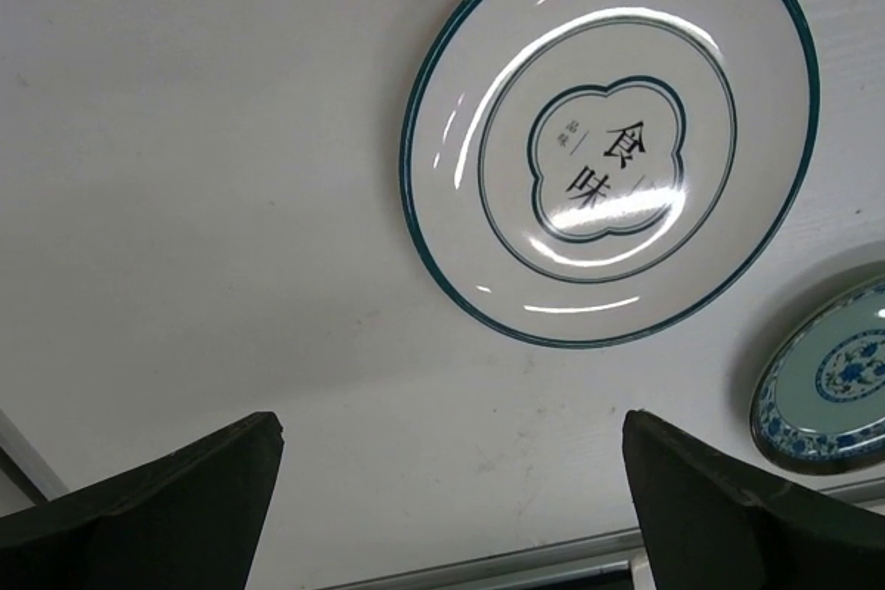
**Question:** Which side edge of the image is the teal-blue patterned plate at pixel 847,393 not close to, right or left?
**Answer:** Left.

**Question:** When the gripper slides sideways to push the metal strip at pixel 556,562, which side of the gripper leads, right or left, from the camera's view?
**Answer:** Right.

